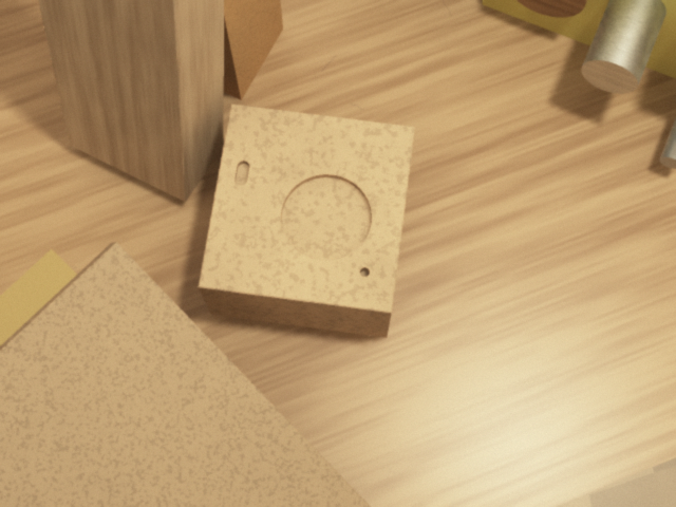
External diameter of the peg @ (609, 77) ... 29 mm
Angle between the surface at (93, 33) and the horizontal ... 78°
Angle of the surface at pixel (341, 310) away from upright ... 2°
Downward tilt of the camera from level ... 73°
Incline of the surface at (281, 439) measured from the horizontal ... 24°
